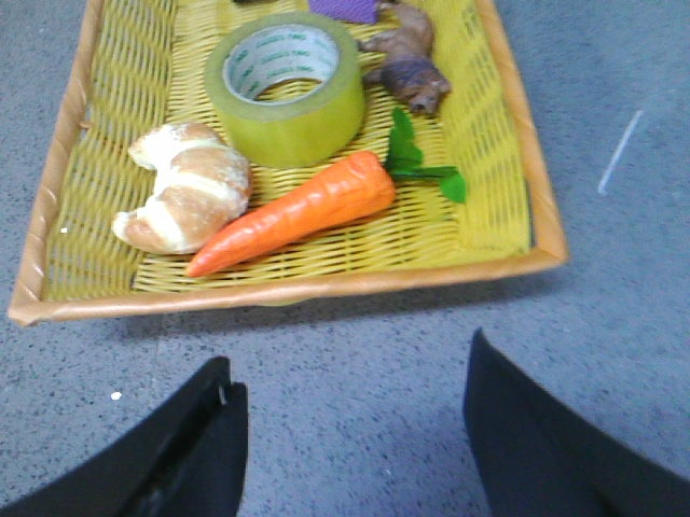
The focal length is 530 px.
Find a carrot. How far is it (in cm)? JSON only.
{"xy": [353, 187], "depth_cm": 33.3}
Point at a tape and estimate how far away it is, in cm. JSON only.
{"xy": [276, 49], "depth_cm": 40.9}
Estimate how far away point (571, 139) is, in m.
0.402
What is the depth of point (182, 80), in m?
0.444
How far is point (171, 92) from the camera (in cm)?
43.8
